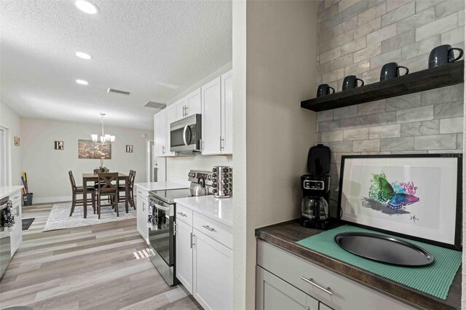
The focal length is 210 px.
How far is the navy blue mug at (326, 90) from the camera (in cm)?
142.3
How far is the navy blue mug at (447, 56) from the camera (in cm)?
94.8
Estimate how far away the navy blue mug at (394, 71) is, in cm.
111.2
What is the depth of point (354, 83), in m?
1.281
